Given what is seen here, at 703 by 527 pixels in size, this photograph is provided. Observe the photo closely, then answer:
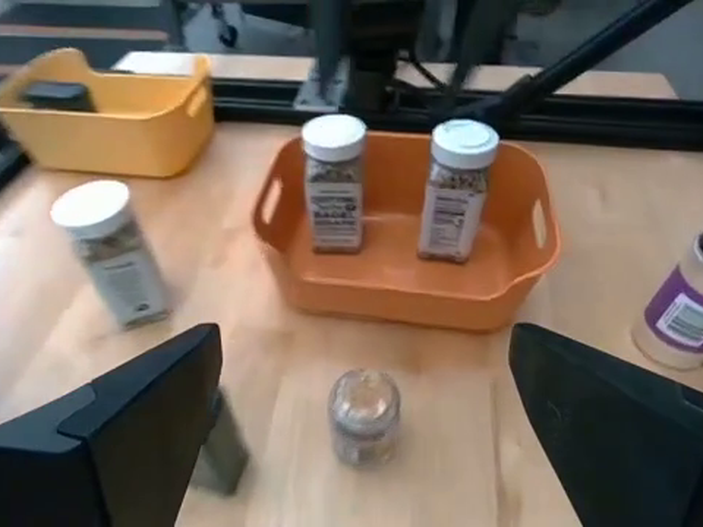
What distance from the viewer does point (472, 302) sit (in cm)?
31.6

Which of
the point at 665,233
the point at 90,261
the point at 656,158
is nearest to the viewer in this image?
the point at 90,261

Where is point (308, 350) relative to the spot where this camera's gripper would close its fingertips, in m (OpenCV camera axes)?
(-0.034, 0.043, 0.231)

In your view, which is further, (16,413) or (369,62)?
(369,62)

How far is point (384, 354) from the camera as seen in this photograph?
33.9 centimetres

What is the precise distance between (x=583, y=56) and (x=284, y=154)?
304mm

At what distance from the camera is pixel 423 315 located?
1.108 feet

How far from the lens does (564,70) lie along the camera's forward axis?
1.549 feet

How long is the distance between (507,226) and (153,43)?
2.92m

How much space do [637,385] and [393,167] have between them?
0.34 m

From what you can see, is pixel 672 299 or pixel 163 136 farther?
pixel 163 136

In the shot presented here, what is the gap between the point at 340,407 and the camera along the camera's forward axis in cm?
25.7

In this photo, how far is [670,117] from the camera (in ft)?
1.73

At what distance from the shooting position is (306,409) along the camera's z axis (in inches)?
12.22

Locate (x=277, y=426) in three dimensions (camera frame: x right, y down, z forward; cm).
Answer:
(-4.8, 10.5, 30.1)

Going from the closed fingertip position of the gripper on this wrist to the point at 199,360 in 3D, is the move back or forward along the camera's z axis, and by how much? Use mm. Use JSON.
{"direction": "back", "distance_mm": 21}

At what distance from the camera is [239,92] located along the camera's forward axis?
0.58 meters

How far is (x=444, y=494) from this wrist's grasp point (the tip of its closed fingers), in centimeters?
20.7

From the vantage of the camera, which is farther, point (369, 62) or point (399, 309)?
point (369, 62)

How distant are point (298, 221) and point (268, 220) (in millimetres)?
57

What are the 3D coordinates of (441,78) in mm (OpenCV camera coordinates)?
(110, -230, 599)

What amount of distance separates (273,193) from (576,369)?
31.3 cm

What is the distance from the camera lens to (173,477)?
0.258 ft

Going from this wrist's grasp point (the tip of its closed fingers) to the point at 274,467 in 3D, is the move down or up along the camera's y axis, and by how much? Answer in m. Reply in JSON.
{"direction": "down", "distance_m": 0.104}

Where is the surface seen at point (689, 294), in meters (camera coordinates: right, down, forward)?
(0.203, 0.019, 0.298)

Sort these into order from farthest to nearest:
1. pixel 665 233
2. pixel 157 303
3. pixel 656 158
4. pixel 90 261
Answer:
pixel 656 158, pixel 665 233, pixel 157 303, pixel 90 261

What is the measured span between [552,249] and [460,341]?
0.300 ft
